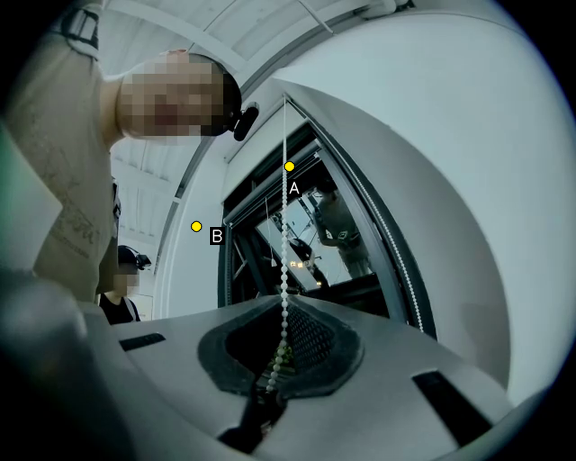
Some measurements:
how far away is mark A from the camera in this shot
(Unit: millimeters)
569 millimeters
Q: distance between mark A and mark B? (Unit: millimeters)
598 millimeters
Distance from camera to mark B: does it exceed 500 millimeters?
yes
